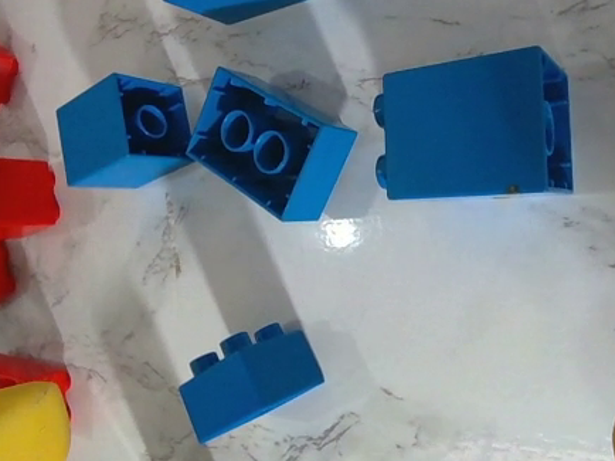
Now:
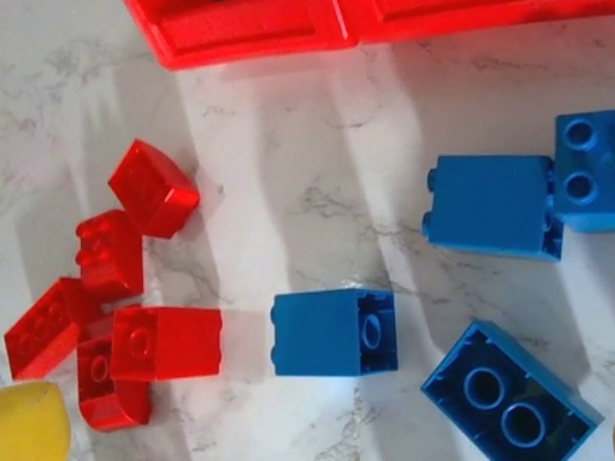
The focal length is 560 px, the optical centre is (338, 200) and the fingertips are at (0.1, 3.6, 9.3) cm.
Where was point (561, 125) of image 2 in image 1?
out of view
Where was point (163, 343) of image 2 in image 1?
out of view
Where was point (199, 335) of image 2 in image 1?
[23, 185]
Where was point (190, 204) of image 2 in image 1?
[7, 71]
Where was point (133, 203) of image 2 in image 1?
out of view
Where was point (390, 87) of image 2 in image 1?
out of view
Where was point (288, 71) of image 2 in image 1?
out of view
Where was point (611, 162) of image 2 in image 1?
out of view
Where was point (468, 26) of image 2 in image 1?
out of view
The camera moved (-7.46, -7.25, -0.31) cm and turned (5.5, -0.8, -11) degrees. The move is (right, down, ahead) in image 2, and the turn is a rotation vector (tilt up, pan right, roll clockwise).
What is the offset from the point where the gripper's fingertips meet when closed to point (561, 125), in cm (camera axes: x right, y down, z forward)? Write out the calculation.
Same point in image 1: out of view, so can't triangulate
Depth ≈ 16.8 cm
Right of the camera = (x - centre x) · depth / focal length = (561 - 338) · 16.8 / 560 = 6.7 cm
Down from the camera = (y - centre y) · depth / focal length = (125 - 200) · 16.8 / 560 = -2.2 cm
Offset = (right, down, depth) - fingertips = (6.7, -2.2, 16.8) - (0.1, 3.6, 9.3) = (6.6, -5.8, 7.5) cm
If I closed now, would that point be between the fingertips? no
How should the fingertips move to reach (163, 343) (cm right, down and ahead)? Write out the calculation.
Same point in image 1: out of view, so can't triangulate
Depth ≈ 24.3 cm
Right of the camera = (x - centre x) · depth / focal length = (163 - 338) · 24.3 / 560 = -7.6 cm
Down from the camera = (y - centre y) · depth / focal length = (343 - 200) · 24.3 / 560 = 6.2 cm
Offset = (right, down, depth) - fingertips = (-7.6, 6.2, 24.3) - (0.1, 3.6, 9.3) = (-7.7, 2.6, 15.0) cm
If I closed now, would that point be between the fingertips? no
